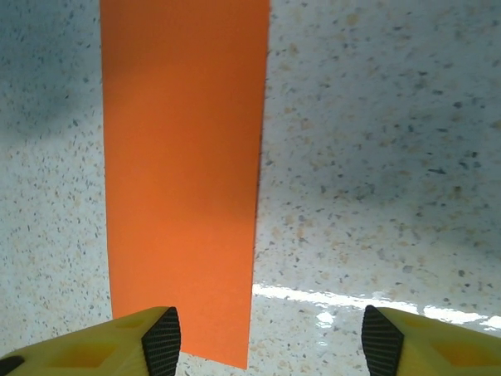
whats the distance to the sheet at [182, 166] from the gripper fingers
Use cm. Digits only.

9.7

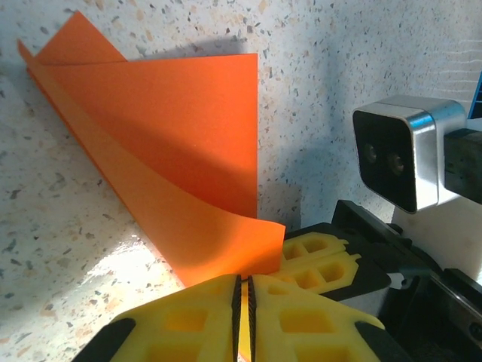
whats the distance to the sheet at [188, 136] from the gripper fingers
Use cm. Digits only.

5.4

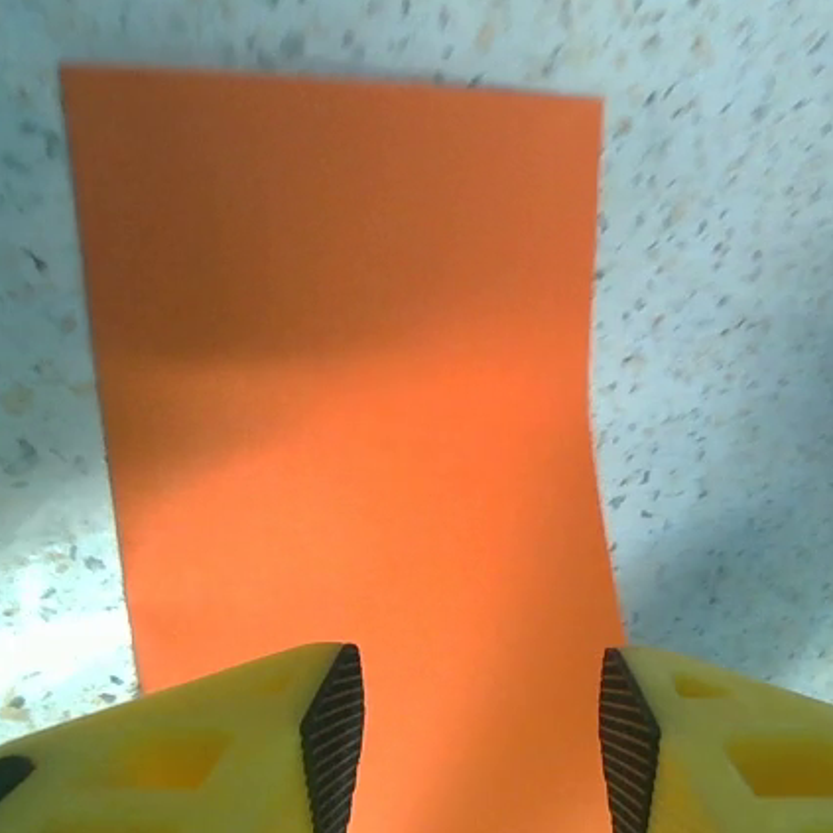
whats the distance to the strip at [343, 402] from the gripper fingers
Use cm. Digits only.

5.7

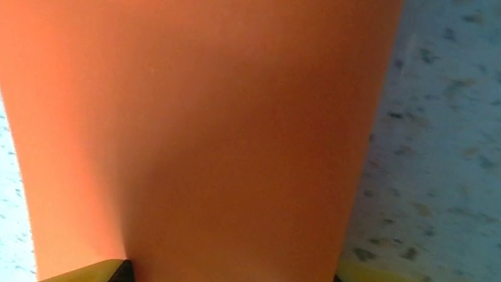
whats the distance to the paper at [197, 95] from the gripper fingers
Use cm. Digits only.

4.8

